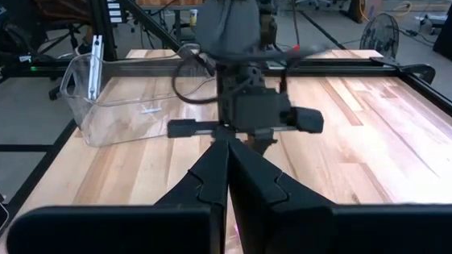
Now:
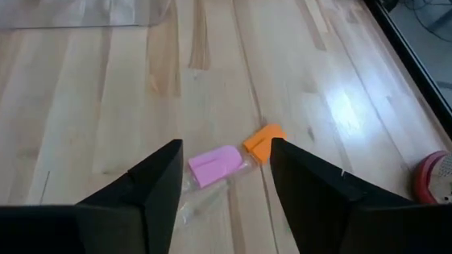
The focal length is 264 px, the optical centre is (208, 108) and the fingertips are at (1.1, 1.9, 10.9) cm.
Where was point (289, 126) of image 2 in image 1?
[331, 193]
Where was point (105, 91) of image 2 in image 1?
[169, 178]
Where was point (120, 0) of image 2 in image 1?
[180, 118]
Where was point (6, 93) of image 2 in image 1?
[105, 183]
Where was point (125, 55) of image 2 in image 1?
[184, 153]
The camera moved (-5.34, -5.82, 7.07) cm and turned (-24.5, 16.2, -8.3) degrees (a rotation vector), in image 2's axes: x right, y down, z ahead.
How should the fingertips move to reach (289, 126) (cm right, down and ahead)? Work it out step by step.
In image 1: (331, 193)
Lens distortion: small
Corrected for the turn = (331, 193) rotated by (24.5, -16.2, 8.3) degrees = (241, 85)
Disparity in x = 241 - 289 = -48 px
Pixels from centre = 241 - 208 = 33 px
Depth = (focal length * move right - pixels from centre * move ahead) / disparity = (264 * (-5.34) - 33 * 7.07) / (-48) = (-1409.76 - 233.31) / (-48) = -1643.07 / (-48) = 34.2 cm
Right of the camera = (x - centre x) * depth / focal length = (289 - 208) * 34.2 / 264 = 10.5 cm
Down from the camera = (y - centre y) * depth / focal length = (126 - 108) * 34.2 / 264 = 2.3 cm
Offset = (right, down, depth) - fingertips = (10.5, 2.3, 34.2) - (1.1, 1.9, 10.9) = (9.4, 0.4, 23.3) cm
Between the fingers? no
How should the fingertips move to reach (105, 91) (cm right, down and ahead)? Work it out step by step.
In image 1: (169, 178)
Lens distortion: small
Corrected for the turn = (169, 178) rotated by (24.5, -16.2, 8.3) degrees = (85, 51)
Disparity in y = 51 - 91 = -40 px
Pixels from centre = 51 - 108 = -57 px
Depth = (focal length * move down - pixels from centre * move ahead) / disparity = (264 * (-5.82) - (-57) * 7.07) / (-40) = (-1536.48 - (-402.99)) / (-40) = -1133.49 / (-40) = 28.3 cm
Right of the camera = (x - centre x) * depth / focal length = (105 - 208) * 28.3 / 264 = -11.0 cm
Down from the camera = (y - centre y) * depth / focal length = (91 - 108) * 28.3 / 264 = -1.8 cm
Offset = (right, down, depth) - fingertips = (-11.0, -1.8, 28.3) - (1.1, 1.9, 10.9) = (-12.1, -3.7, 17.4) cm
Between the fingers? no
